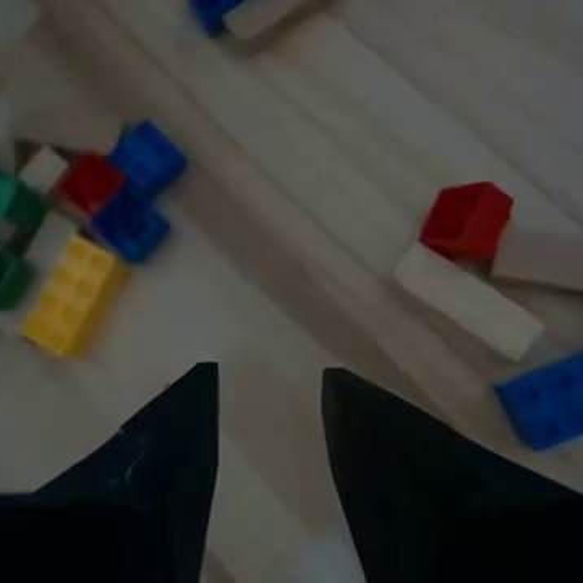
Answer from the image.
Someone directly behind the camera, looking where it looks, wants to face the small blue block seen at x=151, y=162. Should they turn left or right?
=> Left.
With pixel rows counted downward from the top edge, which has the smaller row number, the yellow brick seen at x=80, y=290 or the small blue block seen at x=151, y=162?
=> The small blue block.
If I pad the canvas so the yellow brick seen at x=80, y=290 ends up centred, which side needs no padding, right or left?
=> Right.
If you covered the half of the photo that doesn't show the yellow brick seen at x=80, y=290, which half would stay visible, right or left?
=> Left.
